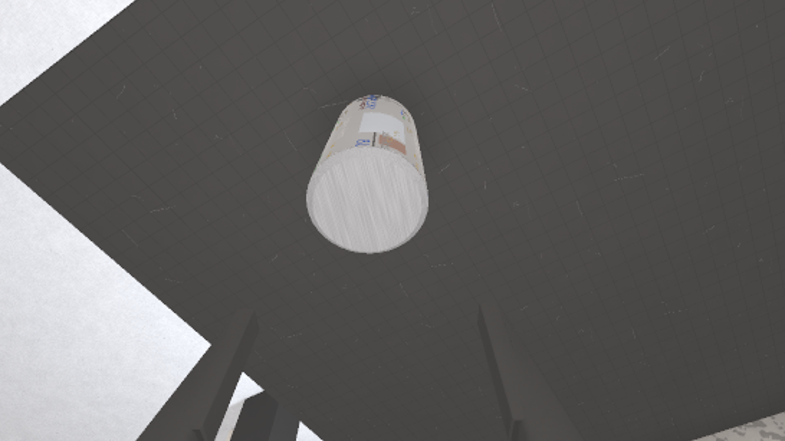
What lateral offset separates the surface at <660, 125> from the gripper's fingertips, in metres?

Right: 0.232 m

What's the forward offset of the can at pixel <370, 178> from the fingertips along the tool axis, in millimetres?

83 mm

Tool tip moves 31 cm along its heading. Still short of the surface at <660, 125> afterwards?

No

